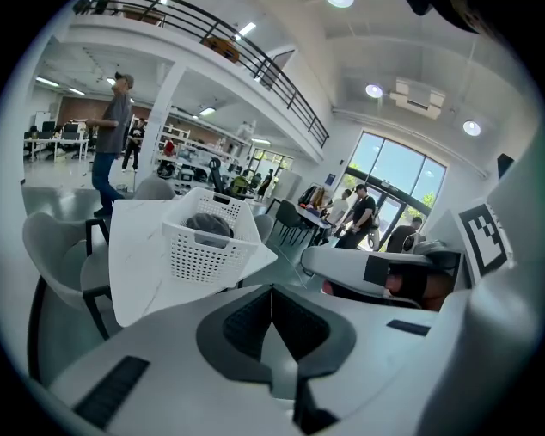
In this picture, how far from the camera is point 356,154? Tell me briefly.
The camera is separated from point 356,154 by 452.1 centimetres.
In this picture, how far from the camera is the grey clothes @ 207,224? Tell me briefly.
The camera is separated from the grey clothes @ 207,224 by 43.0 centimetres.
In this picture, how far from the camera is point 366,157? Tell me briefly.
The camera is separated from point 366,157 by 427.9 centimetres.
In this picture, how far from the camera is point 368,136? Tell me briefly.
The camera is separated from point 368,136 by 418.7 centimetres.
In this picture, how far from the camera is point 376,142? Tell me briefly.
The camera is separated from point 376,142 by 401.2 centimetres.
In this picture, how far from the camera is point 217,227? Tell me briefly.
The camera is separated from point 217,227 by 43.6 centimetres.
